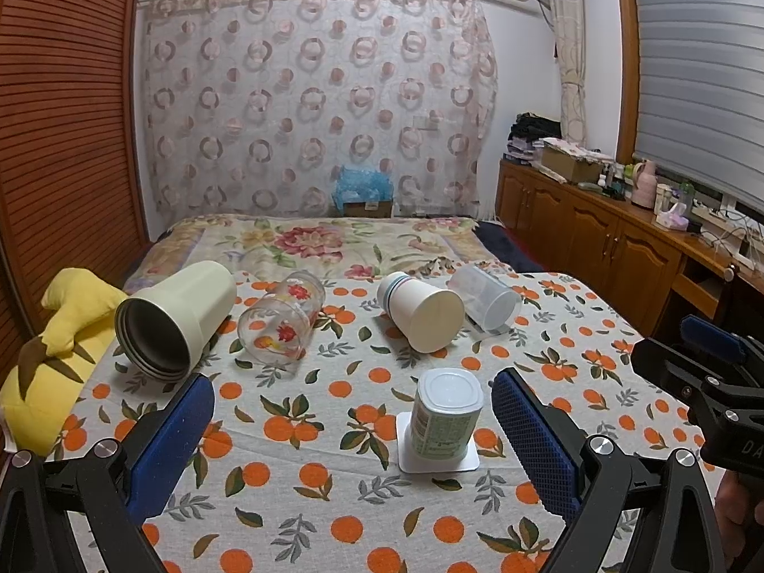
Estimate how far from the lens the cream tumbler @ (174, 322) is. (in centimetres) It's 26.0 centimetres away.
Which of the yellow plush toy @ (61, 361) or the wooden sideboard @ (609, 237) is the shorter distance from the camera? Pretty sure it's the yellow plush toy.
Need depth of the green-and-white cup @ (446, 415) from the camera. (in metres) About 0.206 metres from the camera.
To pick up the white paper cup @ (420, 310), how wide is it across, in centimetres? It's about 6.2 centimetres across.
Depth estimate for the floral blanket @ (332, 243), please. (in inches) Estimated at 52.5 inches.
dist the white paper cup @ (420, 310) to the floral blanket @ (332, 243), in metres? About 1.030 metres apart.
